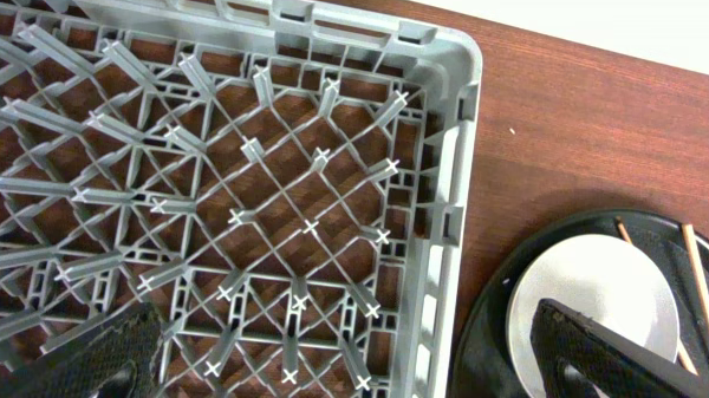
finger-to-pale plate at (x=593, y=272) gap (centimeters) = 39.5
